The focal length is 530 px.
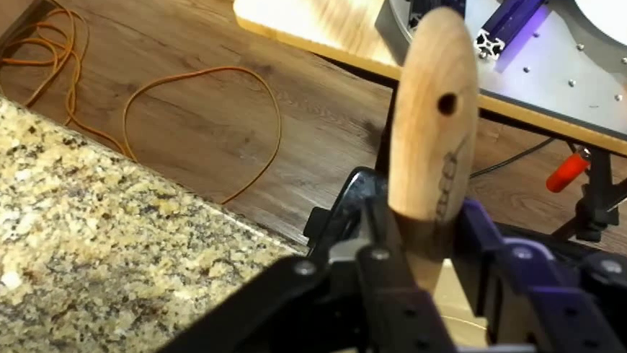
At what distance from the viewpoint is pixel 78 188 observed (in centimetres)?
46.4

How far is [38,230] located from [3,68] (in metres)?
1.311

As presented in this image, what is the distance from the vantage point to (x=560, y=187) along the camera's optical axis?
0.598m

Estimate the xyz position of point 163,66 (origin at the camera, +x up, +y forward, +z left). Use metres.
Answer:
(0.318, 1.540, 0.432)

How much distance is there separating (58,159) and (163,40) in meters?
1.183

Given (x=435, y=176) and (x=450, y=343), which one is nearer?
(x=450, y=343)

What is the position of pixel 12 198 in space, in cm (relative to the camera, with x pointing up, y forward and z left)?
(-1.9, 46.1, 25.8)

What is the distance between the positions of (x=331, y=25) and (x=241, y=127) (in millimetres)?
994

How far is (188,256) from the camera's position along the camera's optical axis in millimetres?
438

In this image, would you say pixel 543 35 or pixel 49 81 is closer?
pixel 543 35

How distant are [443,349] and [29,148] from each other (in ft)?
1.584

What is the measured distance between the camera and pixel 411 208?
0.153 meters

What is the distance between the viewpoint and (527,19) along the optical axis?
0.467 metres

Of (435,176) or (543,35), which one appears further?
(543,35)

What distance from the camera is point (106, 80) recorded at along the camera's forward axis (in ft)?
4.995

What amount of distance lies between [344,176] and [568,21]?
957mm

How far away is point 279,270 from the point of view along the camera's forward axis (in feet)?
0.393

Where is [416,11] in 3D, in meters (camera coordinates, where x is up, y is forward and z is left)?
(0.143, 0.458, -0.089)

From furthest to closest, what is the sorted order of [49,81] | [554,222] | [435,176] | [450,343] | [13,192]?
1. [49,81]
2. [554,222]
3. [13,192]
4. [435,176]
5. [450,343]

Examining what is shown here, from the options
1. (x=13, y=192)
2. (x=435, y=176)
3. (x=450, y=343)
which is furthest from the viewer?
(x=13, y=192)

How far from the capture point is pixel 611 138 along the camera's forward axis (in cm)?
44.4

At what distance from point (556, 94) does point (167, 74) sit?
1.266 meters

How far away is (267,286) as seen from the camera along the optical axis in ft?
0.375
